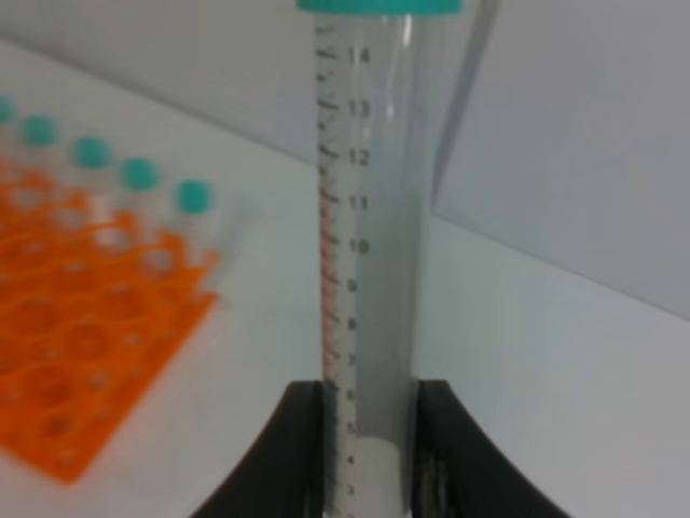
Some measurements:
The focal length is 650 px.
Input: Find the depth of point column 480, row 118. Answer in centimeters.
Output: About 54.3 cm.
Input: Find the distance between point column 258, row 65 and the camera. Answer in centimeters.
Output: About 58.5 cm.
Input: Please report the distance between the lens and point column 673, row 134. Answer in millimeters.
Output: About 493 mm.
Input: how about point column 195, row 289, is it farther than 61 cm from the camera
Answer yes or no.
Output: No.
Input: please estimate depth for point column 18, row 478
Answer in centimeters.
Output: About 38.5 cm.
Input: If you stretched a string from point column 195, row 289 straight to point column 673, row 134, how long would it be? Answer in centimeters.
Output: About 36.8 cm.
